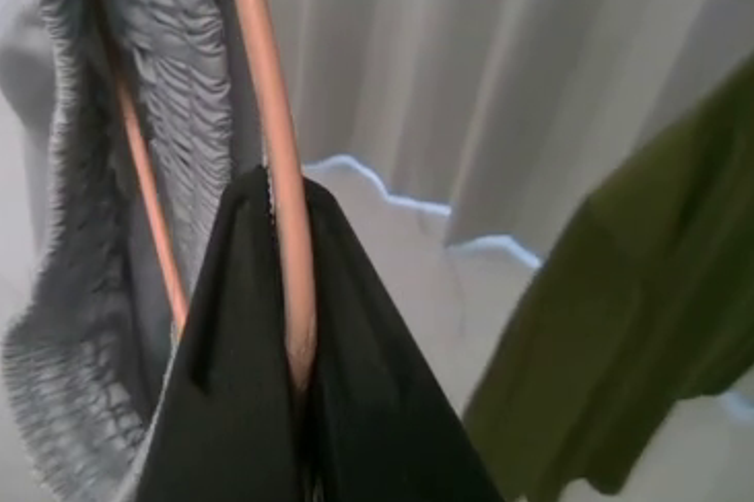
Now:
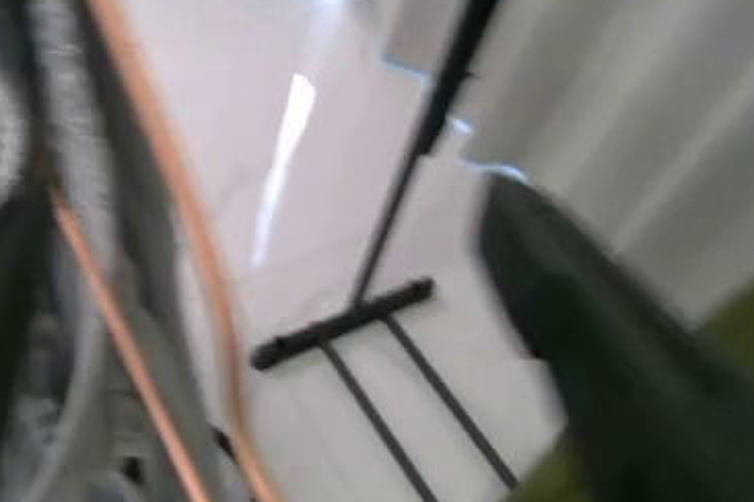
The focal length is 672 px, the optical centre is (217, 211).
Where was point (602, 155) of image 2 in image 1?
[411, 124]
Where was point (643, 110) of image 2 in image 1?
[429, 75]
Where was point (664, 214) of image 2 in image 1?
[480, 162]
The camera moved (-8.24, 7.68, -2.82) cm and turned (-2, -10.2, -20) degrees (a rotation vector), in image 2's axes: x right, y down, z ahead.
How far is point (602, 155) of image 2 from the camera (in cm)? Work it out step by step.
In image 1: (411, 124)
Lens distortion: small
Corrected for the turn = (411, 124) rotated by (2, 10.2, 20) degrees = (572, 192)
Shift in y = 192 - 155 = 37 px
Pixels from centre = 192 - 211 = -19 px
Depth = (focal length × move down - pixels from centre × move ahead) / shift = (672 × 7.68 - (-19) × (-2.82)) / 37 = (5160.96 - 53.58) / 37 = 5107.38 / 37 = 138.0 cm
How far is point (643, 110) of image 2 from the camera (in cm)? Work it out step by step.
In image 1: (429, 75)
Lens distortion: small
Corrected for the turn = (429, 75) rotated by (2, 10.2, 20) degrees = (612, 149)
Shift in y = 149 - 110 = 39 px
Pixels from centre = 149 - 211 = -62 px
Depth = (focal length × move down - pixels from centre × move ahead) / shift = (672 × 7.68 - (-62) × (-2.82)) / 39 = (5160.96 - 174.84) / 39 = 4986.12 / 39 = 127.8 cm
